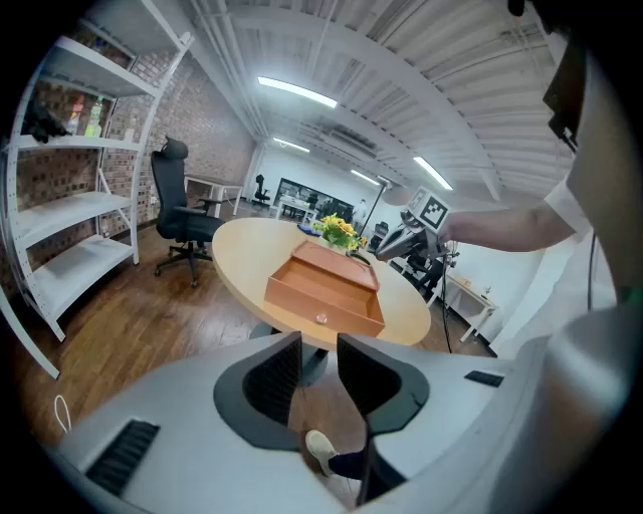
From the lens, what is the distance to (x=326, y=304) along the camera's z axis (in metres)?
0.263

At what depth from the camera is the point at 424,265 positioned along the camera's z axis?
3120 mm

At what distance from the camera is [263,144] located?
450.4cm

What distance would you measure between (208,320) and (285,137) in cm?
536.1

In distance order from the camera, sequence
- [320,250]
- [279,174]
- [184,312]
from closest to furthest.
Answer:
[320,250] < [184,312] < [279,174]

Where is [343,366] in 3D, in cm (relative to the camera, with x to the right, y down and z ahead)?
(1.7, 8.5, 9.9)

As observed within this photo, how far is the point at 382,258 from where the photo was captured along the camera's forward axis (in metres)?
0.345

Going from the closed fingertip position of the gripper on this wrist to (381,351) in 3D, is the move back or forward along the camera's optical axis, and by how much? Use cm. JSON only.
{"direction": "back", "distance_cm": 3.5}

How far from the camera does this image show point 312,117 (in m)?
2.804

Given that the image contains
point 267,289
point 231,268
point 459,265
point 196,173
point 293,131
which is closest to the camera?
point 267,289

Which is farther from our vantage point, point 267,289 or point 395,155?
point 395,155

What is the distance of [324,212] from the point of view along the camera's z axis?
17.481ft

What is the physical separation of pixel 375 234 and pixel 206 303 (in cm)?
405.0

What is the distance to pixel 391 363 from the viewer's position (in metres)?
0.062

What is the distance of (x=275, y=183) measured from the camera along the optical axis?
499.0 centimetres

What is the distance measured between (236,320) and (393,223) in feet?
16.076

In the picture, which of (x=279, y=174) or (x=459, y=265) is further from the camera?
(x=279, y=174)

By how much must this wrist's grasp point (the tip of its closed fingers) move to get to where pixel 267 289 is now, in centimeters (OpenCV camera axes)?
(-10.8, 1.2, 16.2)

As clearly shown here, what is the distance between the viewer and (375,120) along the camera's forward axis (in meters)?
2.247

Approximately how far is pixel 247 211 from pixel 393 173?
455.3 cm

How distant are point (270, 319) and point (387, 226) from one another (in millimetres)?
4607

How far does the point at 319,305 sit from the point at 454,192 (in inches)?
178.09

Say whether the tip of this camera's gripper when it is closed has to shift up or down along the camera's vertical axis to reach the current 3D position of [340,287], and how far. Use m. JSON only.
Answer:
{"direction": "down", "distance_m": 0.031}

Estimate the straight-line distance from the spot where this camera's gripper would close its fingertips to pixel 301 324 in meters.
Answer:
0.173

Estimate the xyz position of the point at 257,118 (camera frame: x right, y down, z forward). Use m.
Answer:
(-1.656, -3.554, 3.000)

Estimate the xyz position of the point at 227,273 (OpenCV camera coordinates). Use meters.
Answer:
(-0.207, 0.042, 0.304)
